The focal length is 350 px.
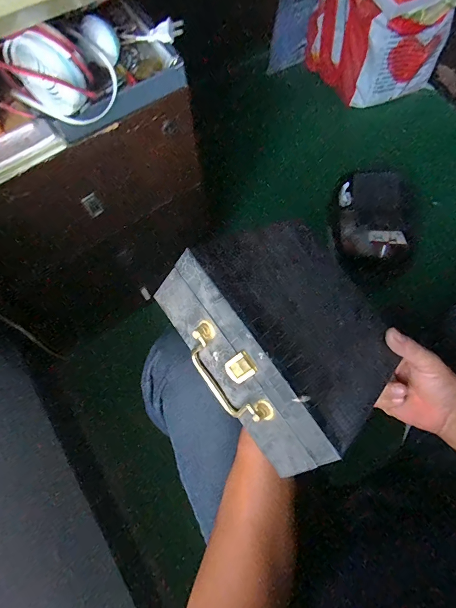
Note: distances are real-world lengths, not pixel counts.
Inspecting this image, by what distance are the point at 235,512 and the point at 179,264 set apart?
0.838 feet

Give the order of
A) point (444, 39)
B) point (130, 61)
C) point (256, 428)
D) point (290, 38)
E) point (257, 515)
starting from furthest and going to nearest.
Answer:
point (290, 38) → point (444, 39) → point (130, 61) → point (257, 515) → point (256, 428)

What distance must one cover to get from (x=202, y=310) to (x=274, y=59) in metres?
1.342

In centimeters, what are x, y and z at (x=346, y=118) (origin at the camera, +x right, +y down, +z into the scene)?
(45.5, -71.6, 135.9)

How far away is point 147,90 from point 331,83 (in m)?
1.073

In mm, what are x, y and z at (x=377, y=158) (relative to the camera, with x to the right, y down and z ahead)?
(600, -585, 1416)

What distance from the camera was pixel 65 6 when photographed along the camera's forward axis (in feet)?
1.280

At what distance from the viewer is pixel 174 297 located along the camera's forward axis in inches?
12.52

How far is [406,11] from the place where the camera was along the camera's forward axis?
99.4 centimetres

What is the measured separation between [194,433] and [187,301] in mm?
202

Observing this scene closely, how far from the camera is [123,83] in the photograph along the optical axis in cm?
46.8

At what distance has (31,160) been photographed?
457mm

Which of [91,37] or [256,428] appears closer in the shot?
[256,428]

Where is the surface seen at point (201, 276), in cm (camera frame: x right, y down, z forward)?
(-2.1, -2.2, 28.7)

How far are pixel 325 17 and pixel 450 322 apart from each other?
1.055 metres

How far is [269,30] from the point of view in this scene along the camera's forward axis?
1214 millimetres

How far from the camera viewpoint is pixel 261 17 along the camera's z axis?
1203 mm

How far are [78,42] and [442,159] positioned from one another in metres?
1.404

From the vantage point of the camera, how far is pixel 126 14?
0.528m

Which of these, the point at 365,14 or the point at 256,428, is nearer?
the point at 256,428

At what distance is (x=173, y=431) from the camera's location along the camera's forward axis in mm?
435

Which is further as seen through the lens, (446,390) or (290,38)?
(290,38)

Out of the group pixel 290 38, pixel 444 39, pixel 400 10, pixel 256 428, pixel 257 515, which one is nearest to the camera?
pixel 256 428
